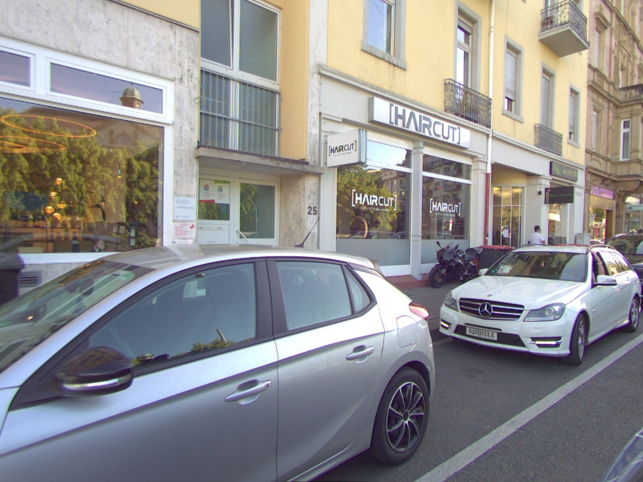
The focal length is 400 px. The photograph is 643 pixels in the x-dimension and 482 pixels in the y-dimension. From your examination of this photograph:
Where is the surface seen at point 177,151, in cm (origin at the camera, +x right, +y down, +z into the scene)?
(-218, -131, 606)

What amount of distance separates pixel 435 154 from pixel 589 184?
37.6 ft

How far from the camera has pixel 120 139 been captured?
8659mm

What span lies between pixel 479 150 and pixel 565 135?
23.1 feet

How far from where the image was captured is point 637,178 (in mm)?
20345

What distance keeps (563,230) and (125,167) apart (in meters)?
17.7

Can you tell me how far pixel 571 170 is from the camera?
16.6 m

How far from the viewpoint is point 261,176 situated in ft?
26.4

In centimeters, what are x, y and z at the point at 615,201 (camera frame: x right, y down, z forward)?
(1540, -199, 2066)

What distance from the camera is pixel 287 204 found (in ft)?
26.8

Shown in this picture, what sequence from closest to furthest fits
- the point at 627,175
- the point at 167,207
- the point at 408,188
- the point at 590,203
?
1. the point at 167,207
2. the point at 408,188
3. the point at 590,203
4. the point at 627,175

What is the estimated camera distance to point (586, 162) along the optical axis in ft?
57.6

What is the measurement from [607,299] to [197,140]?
644cm

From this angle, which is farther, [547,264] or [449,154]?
[449,154]

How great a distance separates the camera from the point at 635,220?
25.3 metres

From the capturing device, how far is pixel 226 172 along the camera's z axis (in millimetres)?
7557

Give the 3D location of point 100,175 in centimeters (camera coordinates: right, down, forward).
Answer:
(-557, -160, 1011)

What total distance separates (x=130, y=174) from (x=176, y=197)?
2.64m

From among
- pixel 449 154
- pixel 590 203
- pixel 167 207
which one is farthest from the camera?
pixel 590 203

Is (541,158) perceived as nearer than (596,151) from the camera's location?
Yes

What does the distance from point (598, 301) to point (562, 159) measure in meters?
13.0

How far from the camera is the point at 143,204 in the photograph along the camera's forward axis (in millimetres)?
7461

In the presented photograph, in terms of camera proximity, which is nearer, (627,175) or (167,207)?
(167,207)
